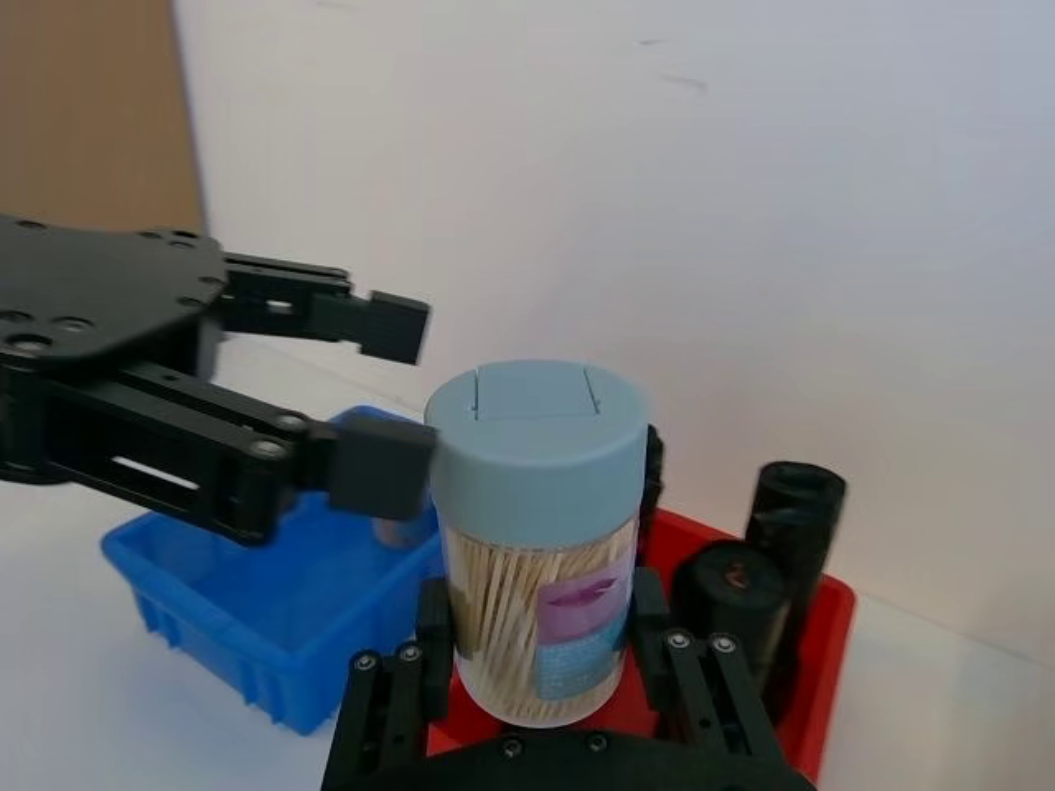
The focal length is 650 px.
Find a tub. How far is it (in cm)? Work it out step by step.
Pixel: (536, 562)
Edge pixels: (442, 544), (637, 544)
Size in the image = 637 - 442 = 195 px
True size: about 4.2 cm
Distance from the camera = focal length * true size / size in the image = 650 * 4.2 / 195 = 14.0 cm
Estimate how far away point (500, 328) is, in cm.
61.6
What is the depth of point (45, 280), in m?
0.12
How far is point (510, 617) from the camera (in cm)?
13.6
